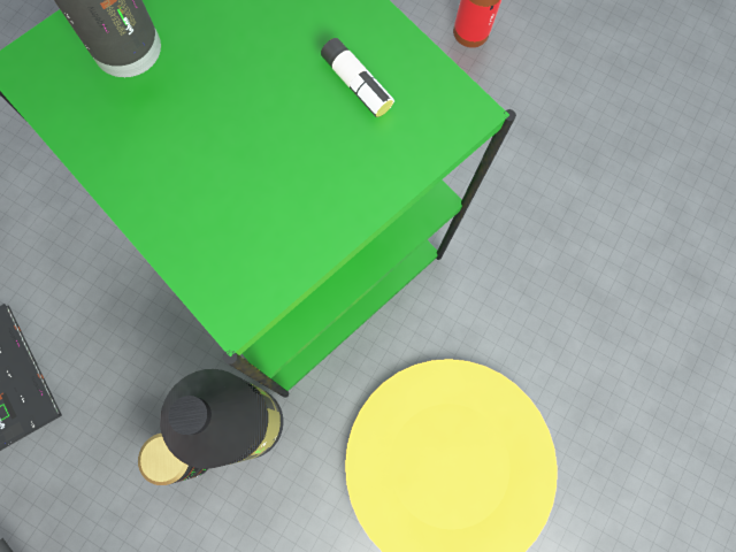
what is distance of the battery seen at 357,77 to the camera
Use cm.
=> about 46.3cm
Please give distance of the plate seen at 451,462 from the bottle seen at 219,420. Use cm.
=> about 36.6cm
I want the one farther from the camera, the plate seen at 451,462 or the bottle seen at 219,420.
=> the plate
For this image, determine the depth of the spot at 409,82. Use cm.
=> about 48.3cm
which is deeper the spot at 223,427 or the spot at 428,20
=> the spot at 428,20
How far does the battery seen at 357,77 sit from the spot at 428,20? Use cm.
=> about 54.7cm
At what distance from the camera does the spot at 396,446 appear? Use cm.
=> about 79.1cm
